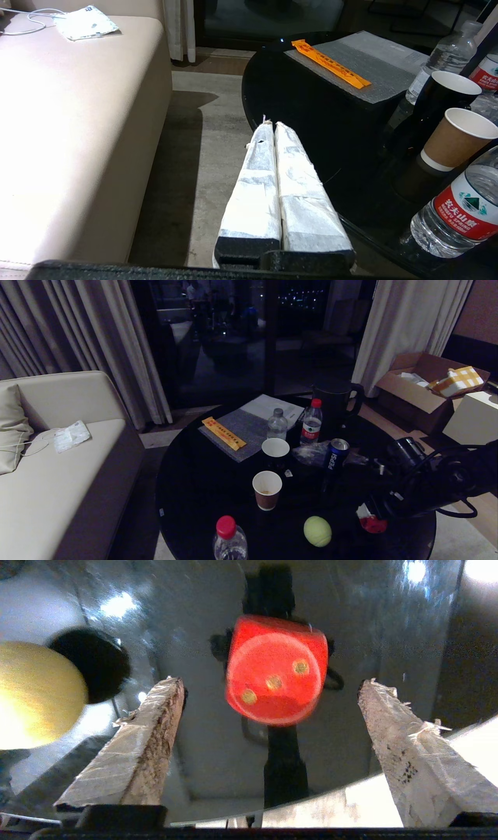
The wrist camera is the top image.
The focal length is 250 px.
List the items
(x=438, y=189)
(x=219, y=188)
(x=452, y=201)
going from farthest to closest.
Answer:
(x=219, y=188) > (x=438, y=189) > (x=452, y=201)

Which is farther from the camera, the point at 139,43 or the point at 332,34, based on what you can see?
the point at 332,34

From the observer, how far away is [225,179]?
3.019ft

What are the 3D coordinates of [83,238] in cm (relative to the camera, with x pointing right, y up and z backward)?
(-23.1, -13.2, -34.5)

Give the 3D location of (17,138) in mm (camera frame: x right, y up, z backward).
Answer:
(-374, 9, -401)

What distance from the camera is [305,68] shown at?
27.05 inches

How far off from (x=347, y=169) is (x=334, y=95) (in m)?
0.24

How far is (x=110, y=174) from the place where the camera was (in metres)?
0.42

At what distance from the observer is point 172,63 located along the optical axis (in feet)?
4.75

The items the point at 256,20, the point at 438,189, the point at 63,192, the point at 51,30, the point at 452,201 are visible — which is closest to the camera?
the point at 452,201

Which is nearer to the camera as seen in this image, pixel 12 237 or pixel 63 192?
pixel 12 237

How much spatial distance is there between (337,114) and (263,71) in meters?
0.22

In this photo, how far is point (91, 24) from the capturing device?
667mm

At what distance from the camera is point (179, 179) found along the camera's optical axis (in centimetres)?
89.4

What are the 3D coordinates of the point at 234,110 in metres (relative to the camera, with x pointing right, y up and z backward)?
(-0.073, 0.157, -1.212)

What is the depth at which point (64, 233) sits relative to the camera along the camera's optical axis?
320 millimetres

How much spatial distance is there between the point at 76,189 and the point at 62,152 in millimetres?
76

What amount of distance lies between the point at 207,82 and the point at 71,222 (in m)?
1.11

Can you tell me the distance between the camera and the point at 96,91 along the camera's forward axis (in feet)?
1.65

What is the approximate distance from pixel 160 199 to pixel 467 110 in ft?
2.69

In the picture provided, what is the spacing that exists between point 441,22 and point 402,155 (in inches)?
73.69

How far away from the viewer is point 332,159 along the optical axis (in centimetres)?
44.4

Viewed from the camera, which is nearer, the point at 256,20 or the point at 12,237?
the point at 12,237
